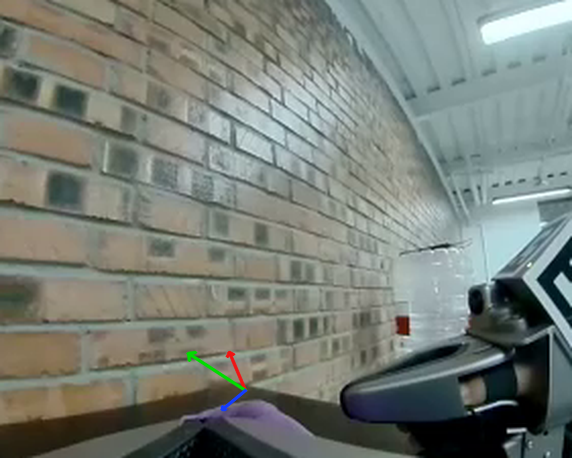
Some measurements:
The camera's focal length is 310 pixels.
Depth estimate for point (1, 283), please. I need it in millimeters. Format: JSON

{"answer_mm": 215}

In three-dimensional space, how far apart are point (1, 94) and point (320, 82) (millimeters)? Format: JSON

{"answer_mm": 923}

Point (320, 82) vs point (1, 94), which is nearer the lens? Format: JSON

{"answer": "point (1, 94)"}

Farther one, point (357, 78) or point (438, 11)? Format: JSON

{"answer": "point (438, 11)"}

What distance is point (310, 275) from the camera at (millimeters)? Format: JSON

{"answer_mm": 717}

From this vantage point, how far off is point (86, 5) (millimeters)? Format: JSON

{"answer_mm": 340}

